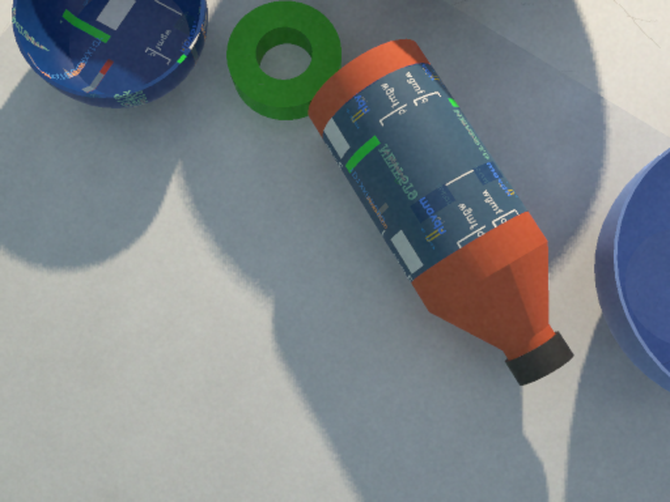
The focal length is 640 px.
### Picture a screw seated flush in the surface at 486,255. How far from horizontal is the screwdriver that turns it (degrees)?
83

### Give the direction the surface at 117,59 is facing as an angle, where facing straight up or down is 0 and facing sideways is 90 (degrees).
0

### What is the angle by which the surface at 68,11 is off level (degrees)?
47

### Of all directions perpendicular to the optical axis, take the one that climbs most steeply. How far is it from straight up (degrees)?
79

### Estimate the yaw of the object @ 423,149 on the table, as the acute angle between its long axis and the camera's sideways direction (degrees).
60

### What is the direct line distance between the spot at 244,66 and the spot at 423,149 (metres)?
0.12

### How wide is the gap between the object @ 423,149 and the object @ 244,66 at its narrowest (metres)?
0.01

